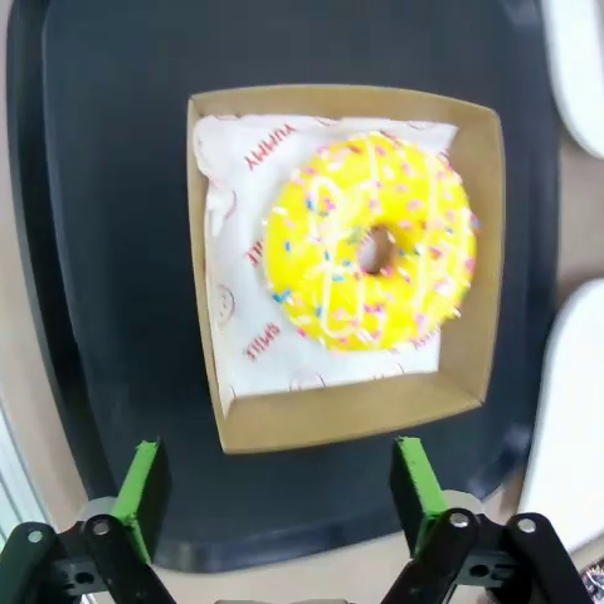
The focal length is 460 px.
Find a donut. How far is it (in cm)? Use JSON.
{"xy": [352, 233], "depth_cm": 16.6}
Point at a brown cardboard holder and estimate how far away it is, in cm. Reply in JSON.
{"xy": [288, 420], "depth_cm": 20.3}
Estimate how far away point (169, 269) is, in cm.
19.3
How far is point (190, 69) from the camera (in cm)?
17.2
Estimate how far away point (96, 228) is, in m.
0.18
